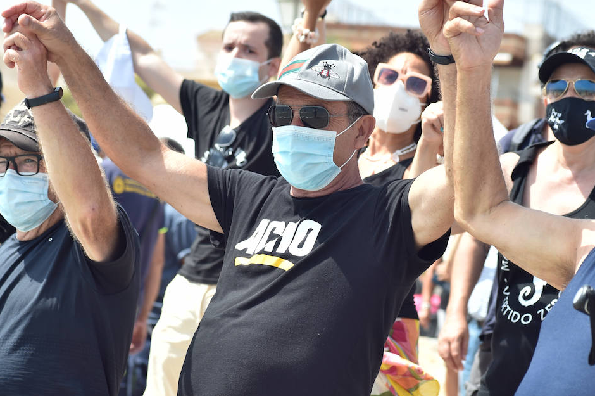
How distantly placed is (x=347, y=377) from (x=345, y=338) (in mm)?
125

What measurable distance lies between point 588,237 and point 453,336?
1597 mm

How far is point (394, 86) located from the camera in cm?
456

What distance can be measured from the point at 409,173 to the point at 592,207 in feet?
2.57

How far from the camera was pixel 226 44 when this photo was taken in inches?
209

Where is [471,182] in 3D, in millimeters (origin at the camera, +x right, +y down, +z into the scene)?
(538, -49, 2754)

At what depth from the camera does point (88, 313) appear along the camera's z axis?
10.8 feet

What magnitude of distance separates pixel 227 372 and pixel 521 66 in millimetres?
39329

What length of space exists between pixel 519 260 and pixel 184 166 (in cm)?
126

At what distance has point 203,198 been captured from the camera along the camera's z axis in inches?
130

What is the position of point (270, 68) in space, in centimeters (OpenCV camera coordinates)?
(-16, -76, 529)

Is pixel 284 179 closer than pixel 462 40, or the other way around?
pixel 462 40

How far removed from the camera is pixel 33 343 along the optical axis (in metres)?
3.23

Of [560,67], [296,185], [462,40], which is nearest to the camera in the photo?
[462,40]

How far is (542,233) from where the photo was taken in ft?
9.19

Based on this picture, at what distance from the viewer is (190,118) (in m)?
5.28

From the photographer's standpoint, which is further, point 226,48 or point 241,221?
point 226,48

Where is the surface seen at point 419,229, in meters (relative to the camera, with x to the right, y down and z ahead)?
(0.39, 0.10, 2.90)

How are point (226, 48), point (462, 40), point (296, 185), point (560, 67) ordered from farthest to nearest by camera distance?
point (226, 48) → point (560, 67) → point (296, 185) → point (462, 40)

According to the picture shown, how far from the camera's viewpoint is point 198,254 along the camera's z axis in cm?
493

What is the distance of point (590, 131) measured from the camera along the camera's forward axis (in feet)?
12.5

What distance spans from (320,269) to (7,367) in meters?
1.20

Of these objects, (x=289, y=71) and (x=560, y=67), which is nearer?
(x=289, y=71)
